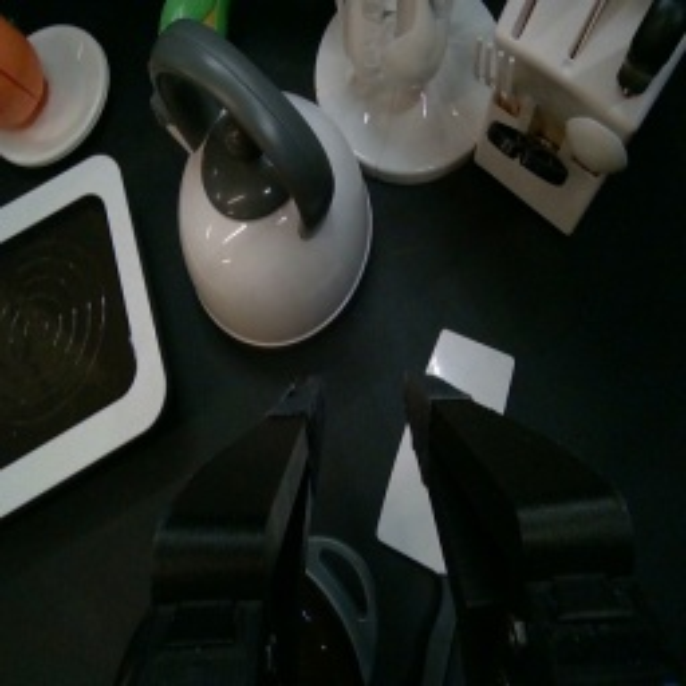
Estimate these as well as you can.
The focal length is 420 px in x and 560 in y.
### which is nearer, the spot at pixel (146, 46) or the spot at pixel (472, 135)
spot at pixel (472, 135)

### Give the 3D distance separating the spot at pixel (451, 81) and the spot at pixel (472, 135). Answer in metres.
0.031

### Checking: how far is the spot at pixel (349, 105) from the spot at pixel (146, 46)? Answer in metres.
0.179

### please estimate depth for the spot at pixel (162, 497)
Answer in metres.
0.250

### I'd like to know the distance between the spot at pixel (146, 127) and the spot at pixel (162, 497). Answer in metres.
0.205

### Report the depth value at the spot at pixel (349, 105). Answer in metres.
0.286

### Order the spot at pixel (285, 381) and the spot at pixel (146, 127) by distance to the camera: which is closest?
spot at pixel (285, 381)

